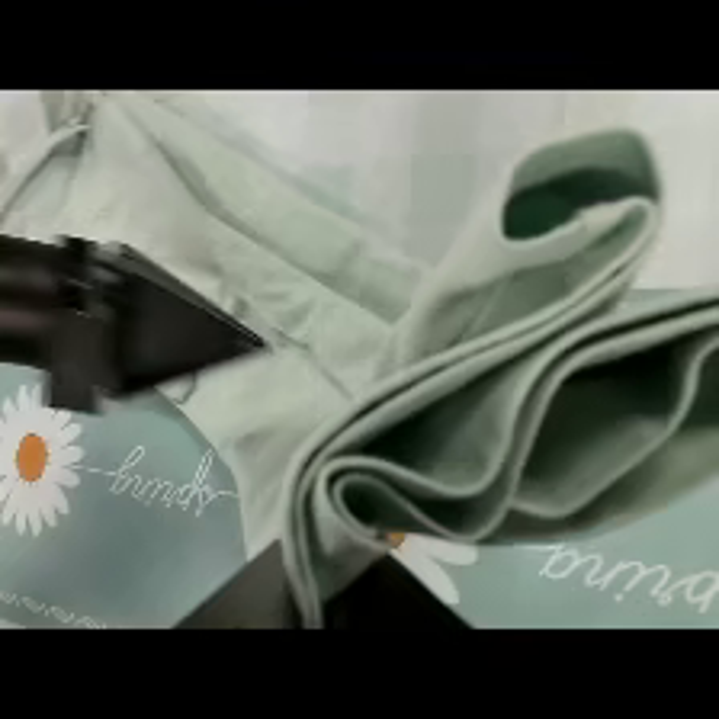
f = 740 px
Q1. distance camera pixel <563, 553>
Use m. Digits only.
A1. 0.377

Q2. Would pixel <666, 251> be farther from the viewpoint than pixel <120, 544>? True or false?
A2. false

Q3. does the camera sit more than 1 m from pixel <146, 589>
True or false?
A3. false

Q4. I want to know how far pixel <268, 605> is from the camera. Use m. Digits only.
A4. 0.137

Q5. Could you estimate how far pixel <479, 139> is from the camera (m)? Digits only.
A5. 0.411

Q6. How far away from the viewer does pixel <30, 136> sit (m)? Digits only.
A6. 0.608

